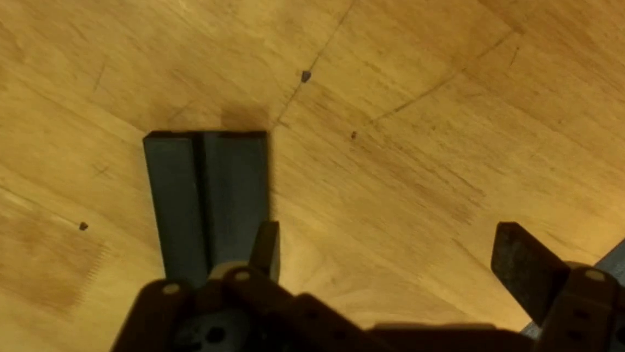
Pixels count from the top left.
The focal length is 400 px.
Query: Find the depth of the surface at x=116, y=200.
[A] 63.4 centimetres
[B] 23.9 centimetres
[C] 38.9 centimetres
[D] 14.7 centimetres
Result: B
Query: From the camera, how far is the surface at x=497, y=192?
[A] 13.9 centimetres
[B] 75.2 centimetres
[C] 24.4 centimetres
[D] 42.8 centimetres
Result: C
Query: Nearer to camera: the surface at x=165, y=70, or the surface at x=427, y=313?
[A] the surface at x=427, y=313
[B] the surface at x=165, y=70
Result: B
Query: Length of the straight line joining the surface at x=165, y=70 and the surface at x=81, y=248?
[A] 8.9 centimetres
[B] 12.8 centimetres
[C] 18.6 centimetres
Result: B
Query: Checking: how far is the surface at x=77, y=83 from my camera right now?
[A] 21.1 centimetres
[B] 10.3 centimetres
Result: A
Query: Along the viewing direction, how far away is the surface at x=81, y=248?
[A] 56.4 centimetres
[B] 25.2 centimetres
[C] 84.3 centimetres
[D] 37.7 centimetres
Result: B
